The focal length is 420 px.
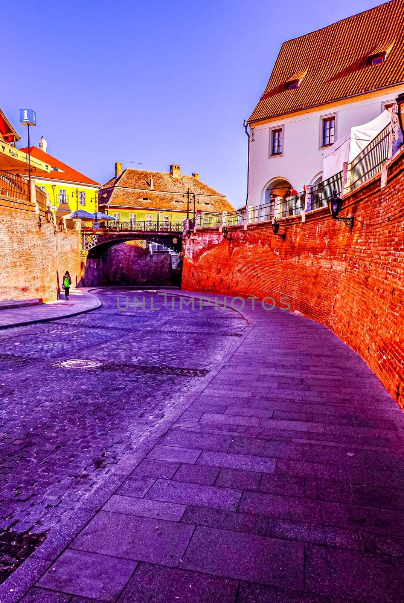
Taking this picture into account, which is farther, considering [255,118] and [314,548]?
[255,118]

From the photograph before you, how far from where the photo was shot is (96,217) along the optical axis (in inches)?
1864

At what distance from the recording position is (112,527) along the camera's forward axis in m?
3.30

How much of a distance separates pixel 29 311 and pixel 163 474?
15.2m

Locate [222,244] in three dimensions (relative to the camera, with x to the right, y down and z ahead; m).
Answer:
(1.49, -4.11, 29.97)

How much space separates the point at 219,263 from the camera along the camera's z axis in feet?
100

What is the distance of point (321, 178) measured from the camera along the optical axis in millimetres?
25469

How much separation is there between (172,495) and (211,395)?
9.79 feet

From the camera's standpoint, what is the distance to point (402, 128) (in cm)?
748

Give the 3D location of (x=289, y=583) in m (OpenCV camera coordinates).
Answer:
(0.57, 1.83, 2.71)

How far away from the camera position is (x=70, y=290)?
34.8m

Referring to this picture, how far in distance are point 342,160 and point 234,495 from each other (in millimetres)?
14633

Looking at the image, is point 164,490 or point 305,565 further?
point 164,490

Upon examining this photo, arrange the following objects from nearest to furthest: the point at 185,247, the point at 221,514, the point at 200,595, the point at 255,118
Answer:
1. the point at 200,595
2. the point at 221,514
3. the point at 255,118
4. the point at 185,247

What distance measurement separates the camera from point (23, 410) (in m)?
6.13

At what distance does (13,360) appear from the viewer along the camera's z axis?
9.29 meters

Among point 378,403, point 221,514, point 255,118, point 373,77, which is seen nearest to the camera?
point 221,514

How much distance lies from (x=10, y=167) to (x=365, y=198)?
2169cm

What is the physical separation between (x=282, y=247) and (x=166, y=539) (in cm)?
1859

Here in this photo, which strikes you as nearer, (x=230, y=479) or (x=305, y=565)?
(x=305, y=565)

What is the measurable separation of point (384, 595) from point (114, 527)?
1.97 m

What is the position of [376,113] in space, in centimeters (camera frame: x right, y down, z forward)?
(965, -1041, 2305)

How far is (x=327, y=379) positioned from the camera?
759 centimetres
